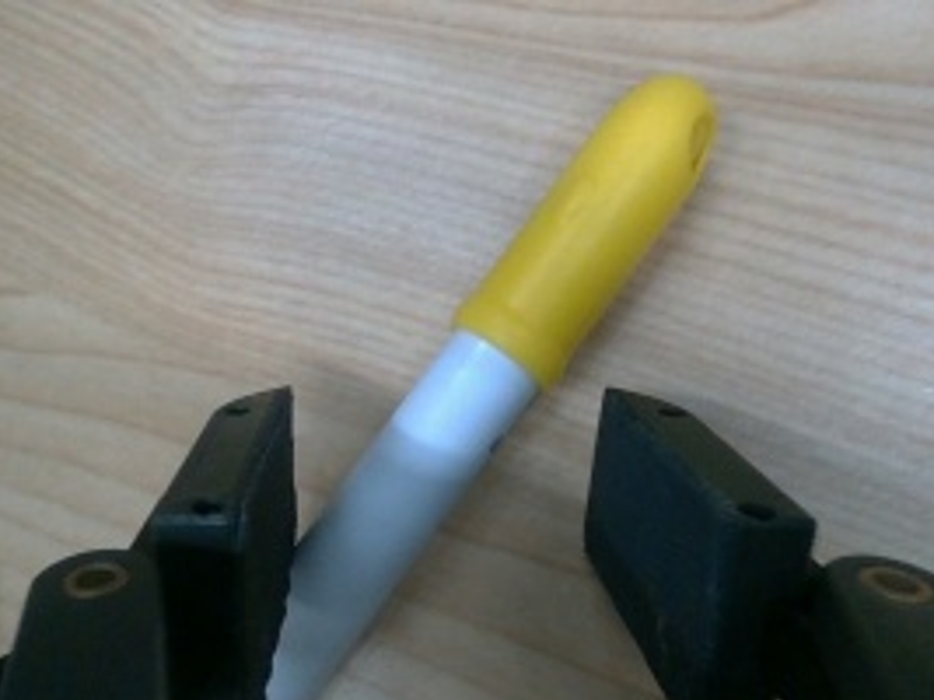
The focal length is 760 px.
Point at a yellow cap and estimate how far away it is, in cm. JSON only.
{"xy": [533, 309], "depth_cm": 10.1}
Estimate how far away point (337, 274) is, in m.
0.125
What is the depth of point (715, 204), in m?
0.114
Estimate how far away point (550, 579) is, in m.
0.109
